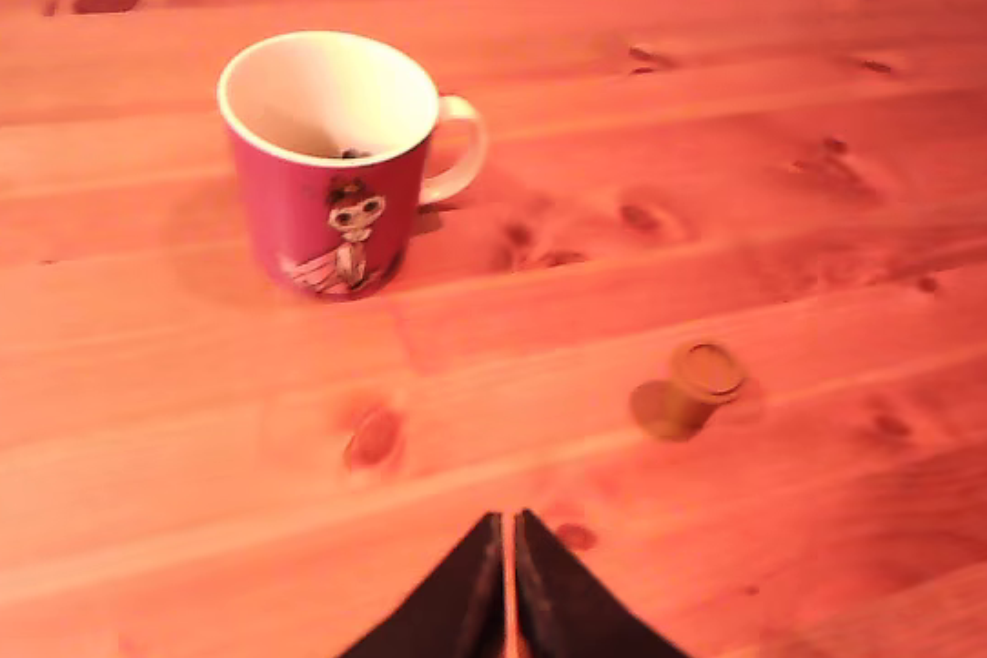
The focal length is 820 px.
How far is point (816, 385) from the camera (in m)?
0.371
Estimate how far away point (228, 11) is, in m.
0.479
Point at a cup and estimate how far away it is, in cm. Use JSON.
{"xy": [332, 115], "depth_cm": 36.2}
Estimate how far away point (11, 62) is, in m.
0.424
